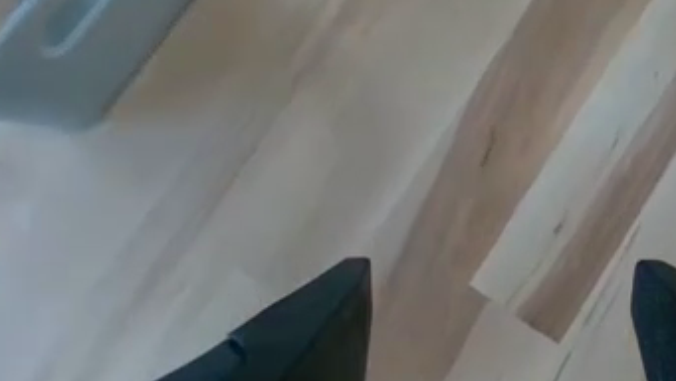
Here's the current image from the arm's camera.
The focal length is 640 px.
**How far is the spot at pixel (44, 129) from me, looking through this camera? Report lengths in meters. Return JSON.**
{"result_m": 0.315}

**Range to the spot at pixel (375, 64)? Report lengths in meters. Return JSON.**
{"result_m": 0.287}

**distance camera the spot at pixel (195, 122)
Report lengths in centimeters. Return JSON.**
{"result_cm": 30.1}

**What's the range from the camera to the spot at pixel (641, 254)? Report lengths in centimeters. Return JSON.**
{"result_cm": 25.2}

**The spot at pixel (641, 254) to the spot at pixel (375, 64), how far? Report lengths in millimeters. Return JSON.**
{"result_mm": 142}

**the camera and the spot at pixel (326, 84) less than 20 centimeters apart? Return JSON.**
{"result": false}

